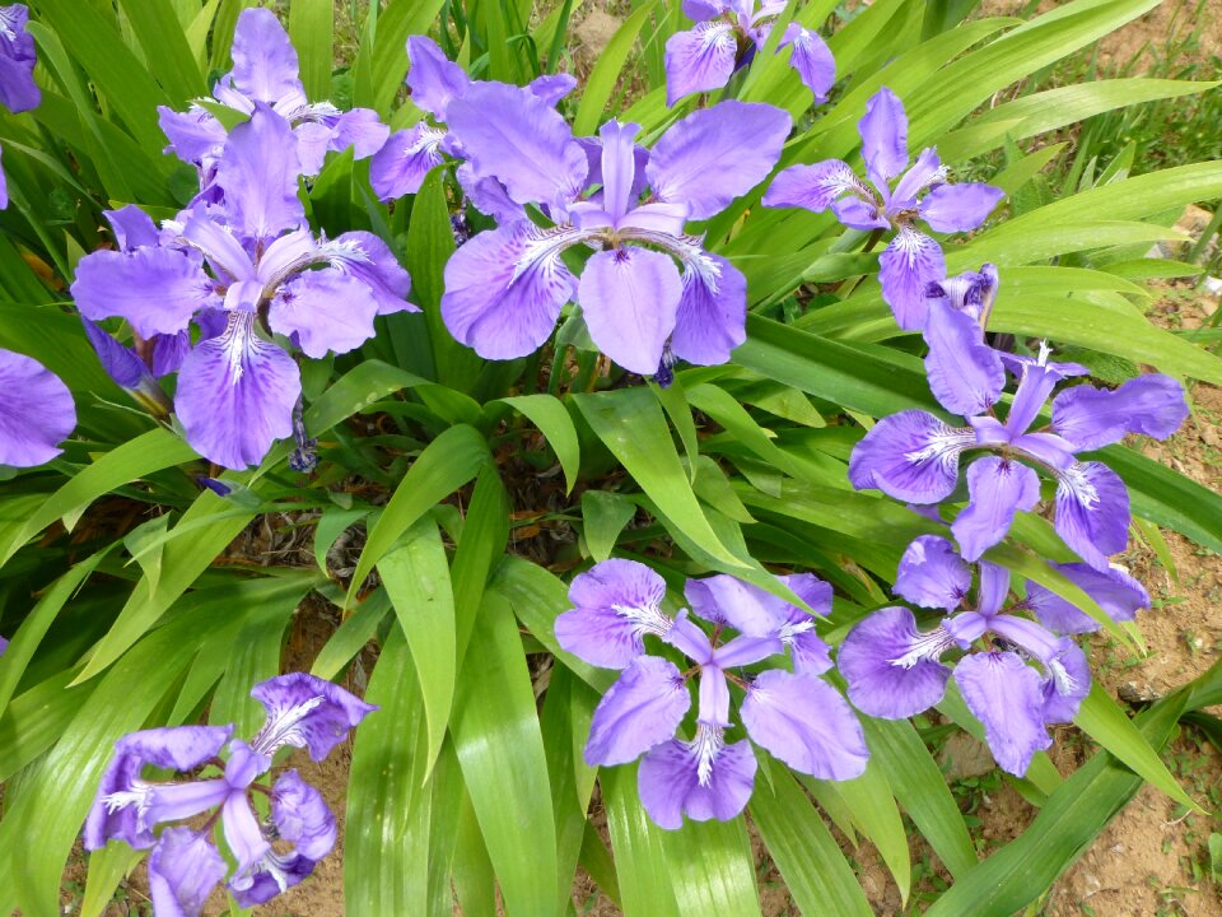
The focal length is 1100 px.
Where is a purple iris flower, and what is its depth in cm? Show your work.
Location: (245, 293)
Opposite edges: (199, 451), (288, 125)
Apparent span = √((288 - 199)² + (451 - 125)²) = 338 px
Actual span ≈ 9.5 cm
Distance = focal length · actual span / apparent span = 1100 · 9.5 / 338 = 30.9 cm
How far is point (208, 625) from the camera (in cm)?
39.9
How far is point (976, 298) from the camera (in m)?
0.356
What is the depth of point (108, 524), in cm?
45.5
